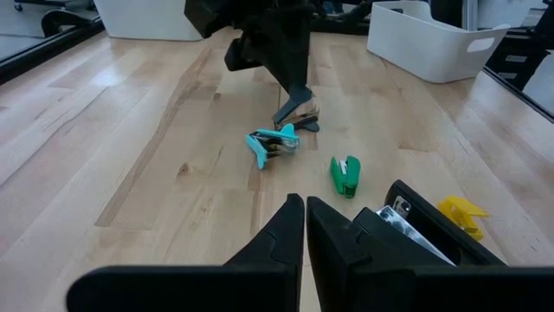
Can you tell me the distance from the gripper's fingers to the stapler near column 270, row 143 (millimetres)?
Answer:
149 mm
